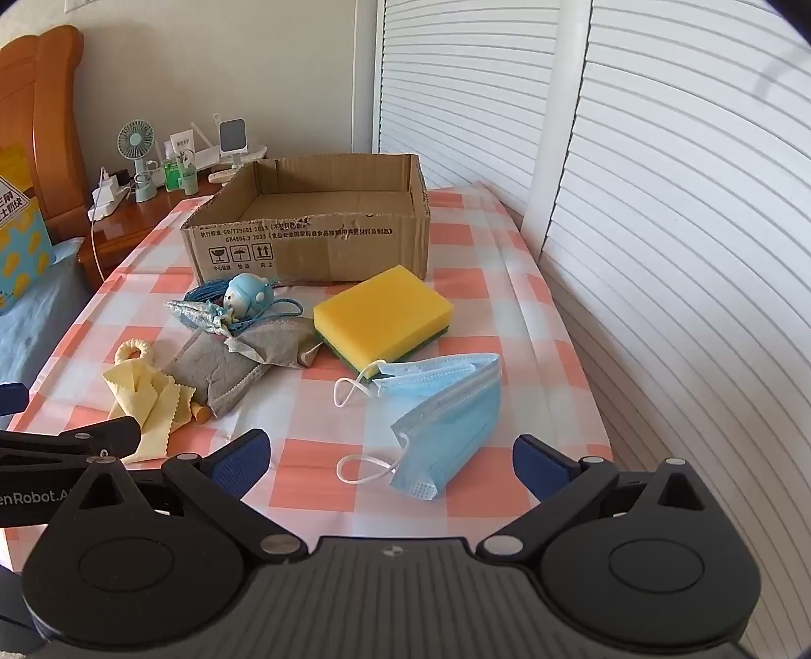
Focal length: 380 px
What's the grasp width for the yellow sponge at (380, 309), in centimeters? About 10.0 centimeters, judging by the image.
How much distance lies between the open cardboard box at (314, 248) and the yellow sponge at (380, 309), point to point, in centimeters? The distance is about 10.6 centimeters.
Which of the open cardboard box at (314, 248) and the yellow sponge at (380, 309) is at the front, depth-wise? The yellow sponge is closest.
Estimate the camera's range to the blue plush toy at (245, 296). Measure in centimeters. Roughly 31.4 centimeters.
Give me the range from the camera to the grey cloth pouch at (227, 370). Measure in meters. Approximately 0.282 meters.
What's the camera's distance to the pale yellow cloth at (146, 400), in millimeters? 240 millimeters.
